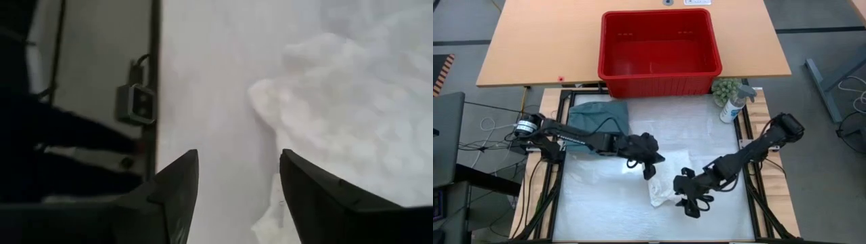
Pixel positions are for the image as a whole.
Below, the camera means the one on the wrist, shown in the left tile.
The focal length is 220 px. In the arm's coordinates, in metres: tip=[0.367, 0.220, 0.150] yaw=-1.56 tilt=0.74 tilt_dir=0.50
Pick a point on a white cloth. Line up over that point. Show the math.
White cloth: pixel (352, 101)
Spot straight below the gripper: (279, 172)
Error right in the image ≈ 0.076 m
Error up in the image ≈ 0.068 m
Image right, in the arm's axes = (cos(yaw), sin(yaw)) = (cos(-1.56), sin(-1.56)) = (0.011, -1.000)
Image up, in the arm's axes = (-sin(yaw), cos(yaw)) = (1.000, 0.011)
Move = error right × image right + error up × image up = 0.076 × (0.011, -1.000) + 0.068 × (1.000, 0.011) = (0.069, -0.075) m
Goal = tip + move = (0.367, 0.220) + (0.069, -0.075) = (0.436, 0.145) m
Distance to move = √(0.069² + (-0.075)²) = 0.102 m
Lined up to begin with (within 0.02 m)? 0.102 ≥ 0.02, so no
